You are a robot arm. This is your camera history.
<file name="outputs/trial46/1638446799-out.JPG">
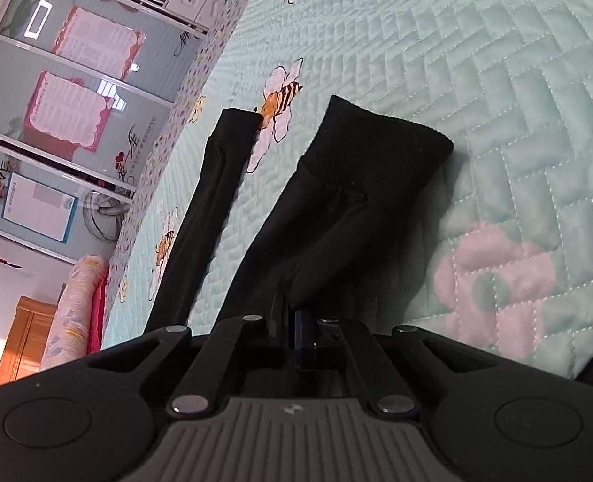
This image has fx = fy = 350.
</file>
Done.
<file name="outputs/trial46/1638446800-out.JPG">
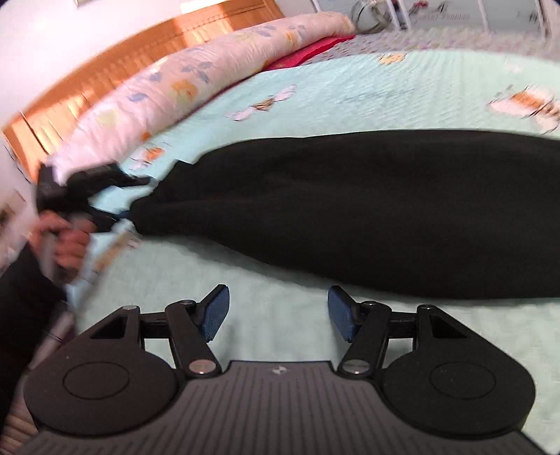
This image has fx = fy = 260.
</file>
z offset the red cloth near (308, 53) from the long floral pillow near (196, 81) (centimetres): 31.4
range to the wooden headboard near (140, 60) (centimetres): 86.2
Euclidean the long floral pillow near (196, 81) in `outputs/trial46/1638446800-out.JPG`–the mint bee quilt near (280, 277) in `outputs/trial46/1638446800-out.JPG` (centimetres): 74.0
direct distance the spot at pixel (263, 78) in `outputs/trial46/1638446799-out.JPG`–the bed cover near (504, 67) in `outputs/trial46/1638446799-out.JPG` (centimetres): 36.4
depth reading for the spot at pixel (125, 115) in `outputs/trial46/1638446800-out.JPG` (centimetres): 58.1
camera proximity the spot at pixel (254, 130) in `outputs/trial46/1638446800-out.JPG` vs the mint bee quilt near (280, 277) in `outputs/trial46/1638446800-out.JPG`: mint bee quilt near (280, 277) in `outputs/trial46/1638446800-out.JPG`
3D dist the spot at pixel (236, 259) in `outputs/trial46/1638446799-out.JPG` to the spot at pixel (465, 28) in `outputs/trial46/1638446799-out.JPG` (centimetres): 26.6
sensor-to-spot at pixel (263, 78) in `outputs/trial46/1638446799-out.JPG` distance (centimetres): 43.4
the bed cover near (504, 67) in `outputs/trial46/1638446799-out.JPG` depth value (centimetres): 13.0
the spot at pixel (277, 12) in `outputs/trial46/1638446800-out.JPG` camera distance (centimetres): 129.5
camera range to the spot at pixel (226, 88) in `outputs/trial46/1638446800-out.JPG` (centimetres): 82.0
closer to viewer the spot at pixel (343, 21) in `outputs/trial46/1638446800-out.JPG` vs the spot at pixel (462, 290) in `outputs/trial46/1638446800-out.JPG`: spot at pixel (462, 290) in `outputs/trial46/1638446800-out.JPG`
